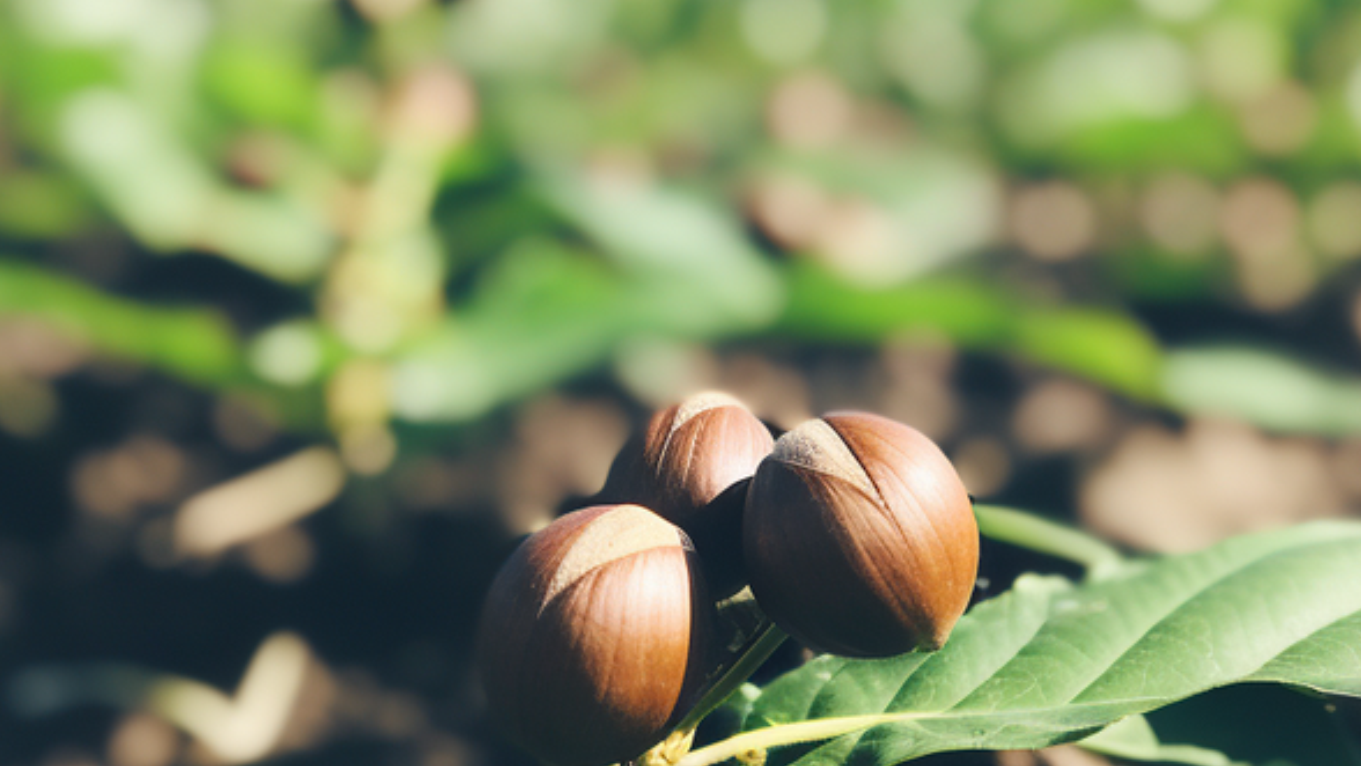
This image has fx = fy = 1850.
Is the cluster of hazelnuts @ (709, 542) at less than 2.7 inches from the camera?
No.
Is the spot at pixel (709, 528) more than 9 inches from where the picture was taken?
No.
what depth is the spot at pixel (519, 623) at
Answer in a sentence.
The spot at pixel (519, 623) appears at a camera distance of 5.8 inches.
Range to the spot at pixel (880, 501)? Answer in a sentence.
Relative to the camera, the spot at pixel (880, 501) sits at a depth of 5.9 inches.
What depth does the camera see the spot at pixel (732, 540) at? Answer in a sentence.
The distance between the camera and the spot at pixel (732, 540) comes out to 6.2 inches.
